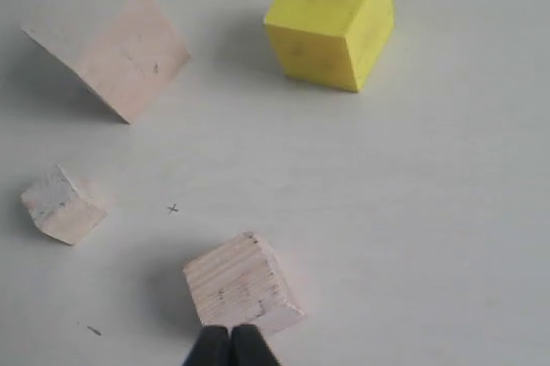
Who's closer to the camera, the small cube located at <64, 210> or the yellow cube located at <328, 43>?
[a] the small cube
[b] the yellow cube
[b] the yellow cube

